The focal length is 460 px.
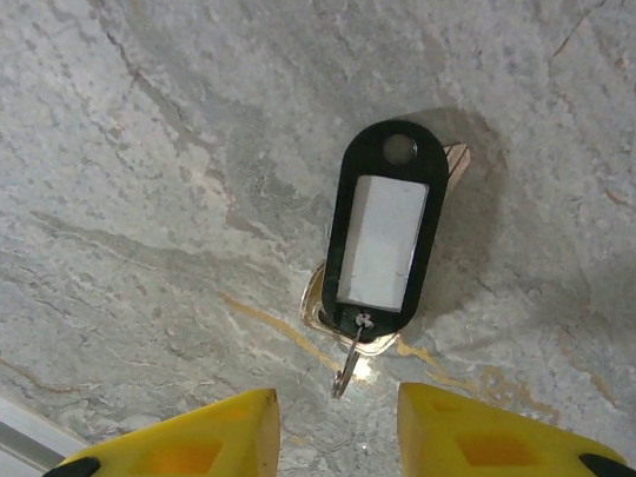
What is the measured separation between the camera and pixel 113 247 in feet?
0.351

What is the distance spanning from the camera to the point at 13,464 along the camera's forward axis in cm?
13.6

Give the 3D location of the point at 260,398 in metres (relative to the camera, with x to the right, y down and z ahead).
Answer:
(-0.010, 0.030, 0.085)

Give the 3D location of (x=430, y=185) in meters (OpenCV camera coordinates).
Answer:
(0.023, -0.011, 0.093)

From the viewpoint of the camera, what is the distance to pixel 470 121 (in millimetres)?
91

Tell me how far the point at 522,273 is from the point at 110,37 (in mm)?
99

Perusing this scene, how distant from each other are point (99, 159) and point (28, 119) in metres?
0.016

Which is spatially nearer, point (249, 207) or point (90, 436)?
point (249, 207)

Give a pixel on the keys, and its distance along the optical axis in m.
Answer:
(382, 230), 0.100 m

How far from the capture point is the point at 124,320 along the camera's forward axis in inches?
4.49

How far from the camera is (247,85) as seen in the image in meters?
0.092

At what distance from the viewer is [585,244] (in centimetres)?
9.8

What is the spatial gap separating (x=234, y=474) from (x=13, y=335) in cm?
8.7

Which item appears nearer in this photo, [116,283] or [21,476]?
[116,283]

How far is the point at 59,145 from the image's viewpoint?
9.9 cm

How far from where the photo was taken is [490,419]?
0.073m

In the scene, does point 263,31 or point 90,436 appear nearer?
point 263,31
